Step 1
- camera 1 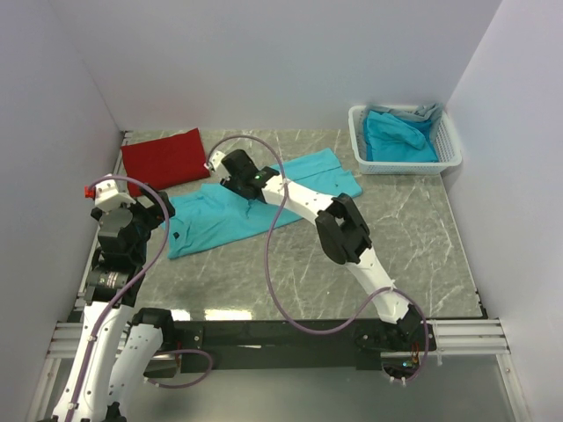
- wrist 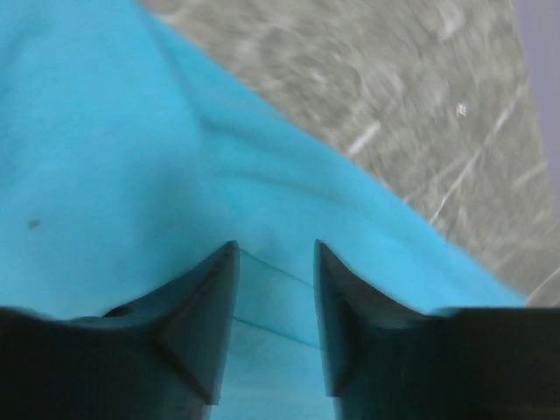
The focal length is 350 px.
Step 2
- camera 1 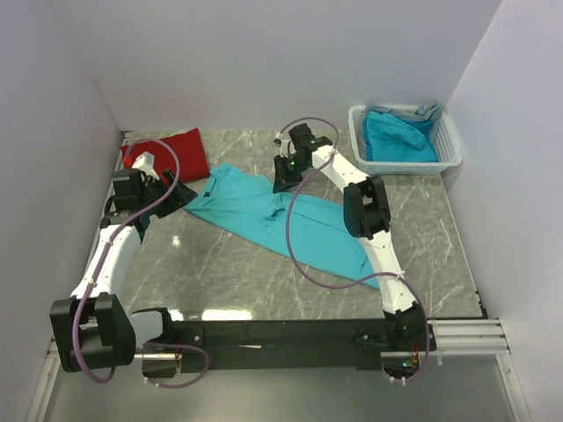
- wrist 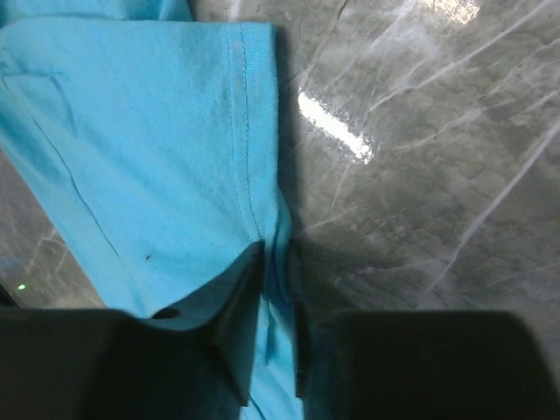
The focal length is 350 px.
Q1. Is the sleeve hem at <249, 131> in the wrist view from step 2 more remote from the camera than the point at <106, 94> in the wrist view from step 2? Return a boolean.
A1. False

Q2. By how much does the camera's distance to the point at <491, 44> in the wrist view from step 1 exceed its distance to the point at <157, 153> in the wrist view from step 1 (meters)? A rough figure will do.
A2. 0.11 m

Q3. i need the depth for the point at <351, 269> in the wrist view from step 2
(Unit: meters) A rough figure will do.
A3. 0.14 m

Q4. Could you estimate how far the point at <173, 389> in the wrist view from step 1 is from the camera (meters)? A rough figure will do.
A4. 0.07 m

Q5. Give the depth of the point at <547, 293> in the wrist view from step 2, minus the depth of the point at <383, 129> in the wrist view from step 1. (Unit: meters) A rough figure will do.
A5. -0.13 m

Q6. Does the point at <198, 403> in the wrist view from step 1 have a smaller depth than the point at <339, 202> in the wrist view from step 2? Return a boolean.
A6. True

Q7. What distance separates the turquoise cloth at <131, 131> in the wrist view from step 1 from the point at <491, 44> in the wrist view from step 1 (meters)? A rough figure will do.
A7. 0.28 m

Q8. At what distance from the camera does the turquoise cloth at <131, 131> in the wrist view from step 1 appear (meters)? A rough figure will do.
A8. 0.15 m

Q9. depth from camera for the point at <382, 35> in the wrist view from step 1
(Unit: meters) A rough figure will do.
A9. 0.22 m

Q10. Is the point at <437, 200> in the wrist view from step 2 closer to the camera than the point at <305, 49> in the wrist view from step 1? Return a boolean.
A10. True

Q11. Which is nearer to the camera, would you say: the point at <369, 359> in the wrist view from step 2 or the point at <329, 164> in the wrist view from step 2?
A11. The point at <369, 359> in the wrist view from step 2

